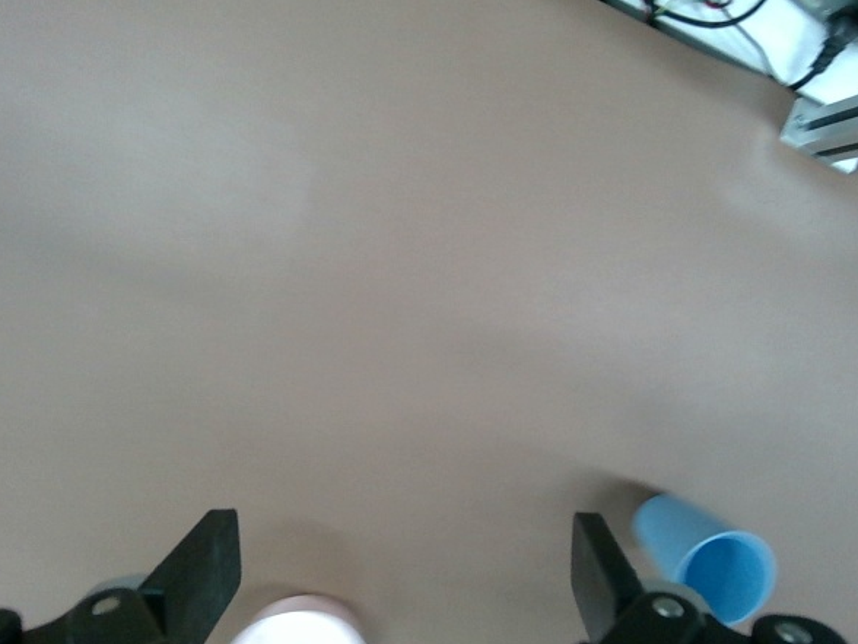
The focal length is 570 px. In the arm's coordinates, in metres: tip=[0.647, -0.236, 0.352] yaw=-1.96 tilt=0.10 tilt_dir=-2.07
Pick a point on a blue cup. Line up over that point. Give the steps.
Blue cup: at (743, 562)
Going straight down, the gripper lands at: (391, 363)
Error right in the picture ≈ 0.287 m
Error up in the picture ≈ -0.165 m
Picture right, in the arm's axes = (cos(yaw), sin(yaw)) = (cos(-1.96), sin(-1.96)) = (-0.379, -0.925)
Picture up, in the arm's axes = (-sin(yaw), cos(yaw)) = (0.925, -0.379)
Move = error right × picture right + error up × picture up = 0.287 × (-0.379, -0.925) + (-0.165) × (0.925, -0.379) = (-0.261, -0.203) m
Goal = tip + move = (0.647, -0.236) + (-0.261, -0.203) = (0.386, -0.439) m
Distance to move = √((-0.261)² + (-0.203)²) = 0.331 m
Lined up already (within 0.02 m)? 0.331 ≥ 0.02, so no
